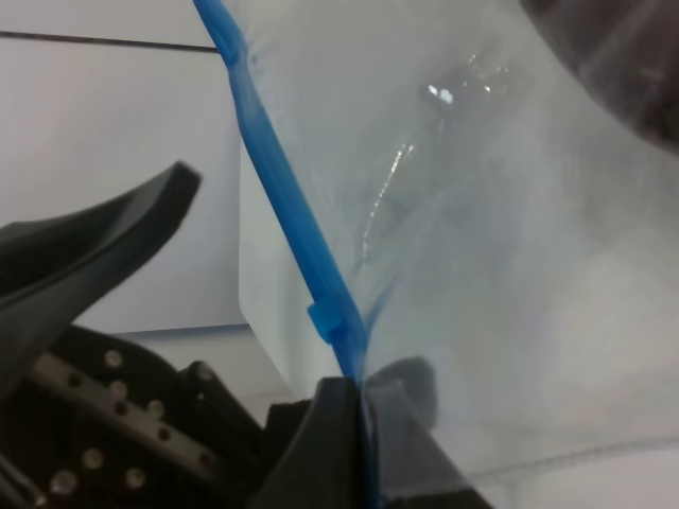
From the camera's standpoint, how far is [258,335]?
0.742m

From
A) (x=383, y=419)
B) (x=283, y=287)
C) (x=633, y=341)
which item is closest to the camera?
(x=383, y=419)

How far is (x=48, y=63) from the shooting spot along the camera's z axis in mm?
733

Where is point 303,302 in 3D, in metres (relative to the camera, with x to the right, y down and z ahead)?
(-0.034, 0.043, 0.582)

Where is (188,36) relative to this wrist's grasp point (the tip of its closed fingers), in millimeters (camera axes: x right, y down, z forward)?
(-182, -286, 642)

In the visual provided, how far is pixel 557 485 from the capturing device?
28.7cm

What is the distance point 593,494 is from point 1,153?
28.72 inches

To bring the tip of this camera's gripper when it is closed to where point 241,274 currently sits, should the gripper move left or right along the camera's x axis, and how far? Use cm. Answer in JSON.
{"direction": "left", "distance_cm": 12.7}

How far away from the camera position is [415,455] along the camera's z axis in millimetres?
89

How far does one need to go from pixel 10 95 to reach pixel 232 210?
28.7cm

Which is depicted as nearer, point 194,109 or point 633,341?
point 633,341

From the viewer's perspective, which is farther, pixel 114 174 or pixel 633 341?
pixel 114 174

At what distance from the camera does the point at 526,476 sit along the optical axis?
0.300 meters

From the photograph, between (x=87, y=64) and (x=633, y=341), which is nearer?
(x=633, y=341)

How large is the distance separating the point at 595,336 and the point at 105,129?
0.670 meters

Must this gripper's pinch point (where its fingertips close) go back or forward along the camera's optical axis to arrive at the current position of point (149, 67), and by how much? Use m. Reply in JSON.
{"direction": "forward", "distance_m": 0.644}

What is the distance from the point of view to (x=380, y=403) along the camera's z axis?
0.340ft

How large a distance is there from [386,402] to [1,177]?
785 mm

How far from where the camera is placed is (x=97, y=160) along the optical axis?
0.790 metres

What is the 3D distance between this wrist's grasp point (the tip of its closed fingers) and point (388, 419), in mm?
23

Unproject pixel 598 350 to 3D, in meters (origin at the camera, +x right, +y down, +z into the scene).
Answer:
(0.101, 0.038, 0.257)

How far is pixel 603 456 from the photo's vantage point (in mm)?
261

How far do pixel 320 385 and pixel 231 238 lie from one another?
2.564ft

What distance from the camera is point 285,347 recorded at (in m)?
0.644

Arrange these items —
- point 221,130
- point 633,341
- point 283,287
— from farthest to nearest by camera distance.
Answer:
1. point 221,130
2. point 283,287
3. point 633,341

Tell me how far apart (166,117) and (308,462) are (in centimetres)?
76.0

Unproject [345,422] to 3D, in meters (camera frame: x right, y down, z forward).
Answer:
(0.000, 0.025, 0.097)
